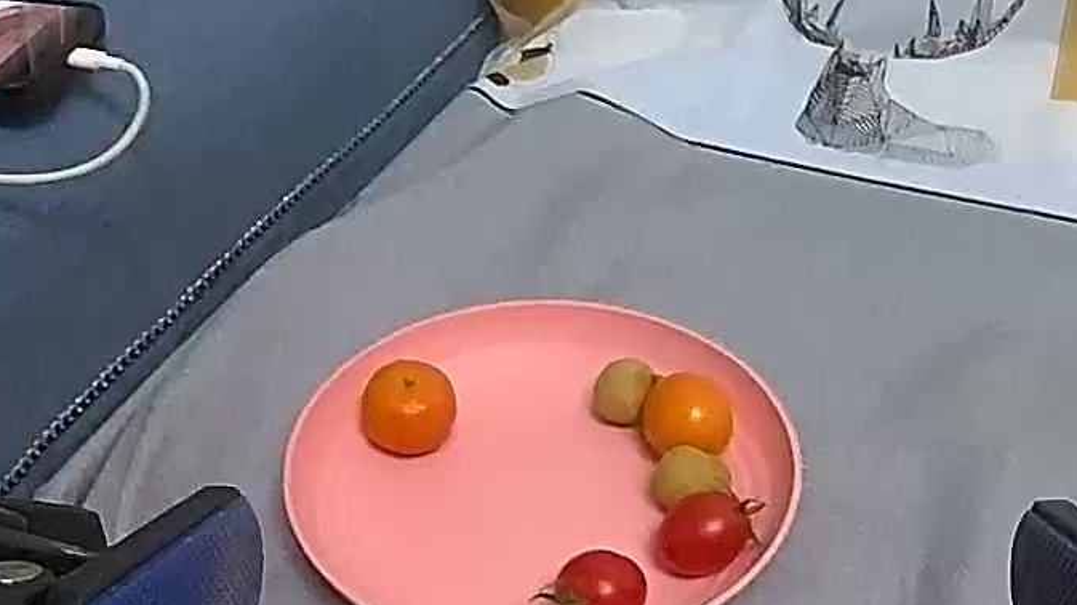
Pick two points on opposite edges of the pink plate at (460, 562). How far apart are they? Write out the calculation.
Actual size ~ 20.1 cm
Edge pixels: (282, 483), (799, 483)
Size in pixels = 799 - 282 = 517 px
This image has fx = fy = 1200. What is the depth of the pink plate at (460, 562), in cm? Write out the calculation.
Depth = focal length * actual size / size in pixels = 1200 * 20.1 / 517 = 46.7 cm
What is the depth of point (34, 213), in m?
0.42
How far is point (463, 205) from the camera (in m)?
0.64
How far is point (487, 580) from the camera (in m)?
0.43
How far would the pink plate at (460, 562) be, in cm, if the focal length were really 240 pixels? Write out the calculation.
Depth = focal length * actual size / size in pixels = 240 * 20.1 / 517 = 9.3 cm
